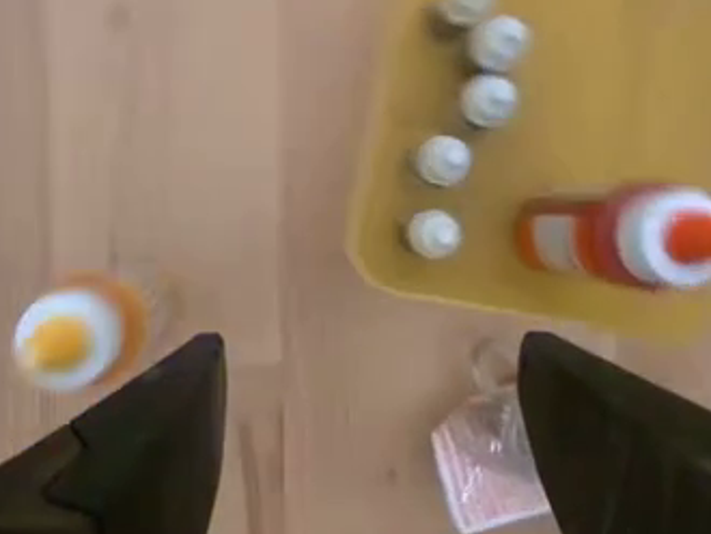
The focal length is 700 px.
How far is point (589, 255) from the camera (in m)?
0.221
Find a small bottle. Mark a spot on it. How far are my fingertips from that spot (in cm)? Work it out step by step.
Where the fingertips would meet: pixel (379, 380), depth ~ 10.9 cm
Small bottle: pixel (647, 237), depth ~ 19.6 cm
Ahead = object depth - fingertip depth = 19.6 - 10.9 = 8.7 cm
Right of the fingertips ~ 8.4 cm
Down from the fingertips ~ -2.5 cm
Total distance = sqrt(ahead**2 + right**2 + down**2) = sqrt(8.7**2 + 8.4**2 + (-2.5)**2) = 12.3 cm
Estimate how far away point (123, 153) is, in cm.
27.6
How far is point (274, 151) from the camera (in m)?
0.280
